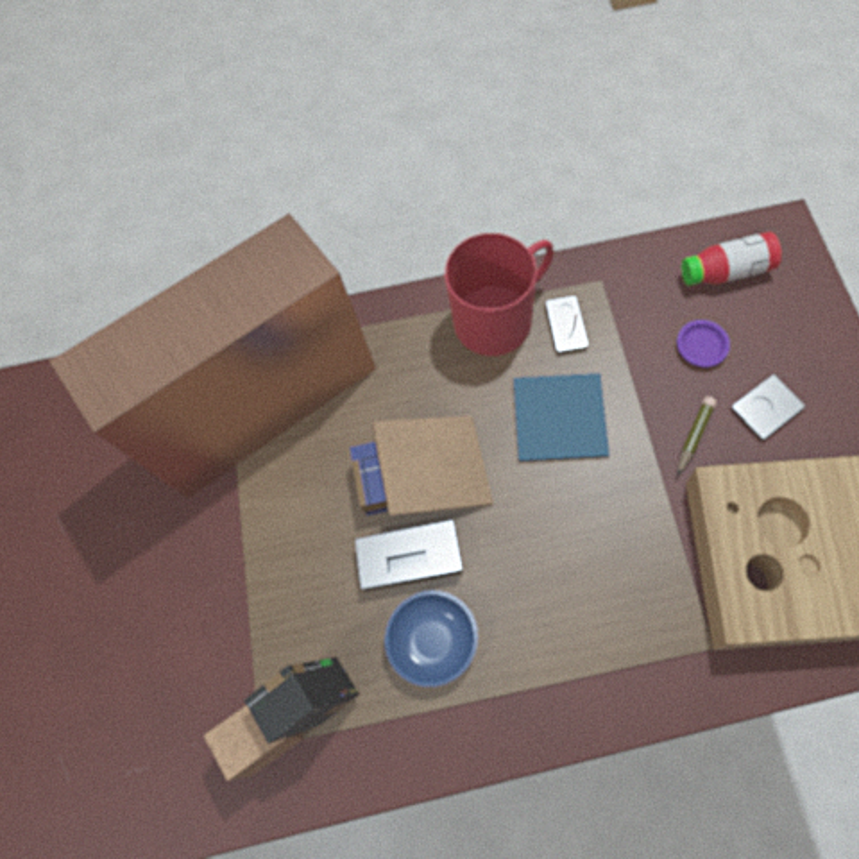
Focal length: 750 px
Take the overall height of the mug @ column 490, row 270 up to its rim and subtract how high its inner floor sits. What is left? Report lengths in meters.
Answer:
0.098
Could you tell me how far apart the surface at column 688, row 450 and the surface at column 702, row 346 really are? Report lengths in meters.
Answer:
0.130
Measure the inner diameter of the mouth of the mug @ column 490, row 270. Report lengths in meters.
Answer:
0.090
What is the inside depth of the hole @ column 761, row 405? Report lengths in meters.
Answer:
0.004
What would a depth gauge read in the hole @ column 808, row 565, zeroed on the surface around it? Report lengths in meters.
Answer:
0.006
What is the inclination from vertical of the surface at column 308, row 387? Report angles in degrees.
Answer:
0
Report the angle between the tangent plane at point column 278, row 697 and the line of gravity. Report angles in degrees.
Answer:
74
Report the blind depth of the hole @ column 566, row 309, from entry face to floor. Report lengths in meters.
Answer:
0.003
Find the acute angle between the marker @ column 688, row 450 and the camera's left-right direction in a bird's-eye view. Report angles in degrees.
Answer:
61
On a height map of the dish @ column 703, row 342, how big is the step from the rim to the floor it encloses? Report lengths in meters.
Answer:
0.008
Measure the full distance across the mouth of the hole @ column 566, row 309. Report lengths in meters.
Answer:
0.017
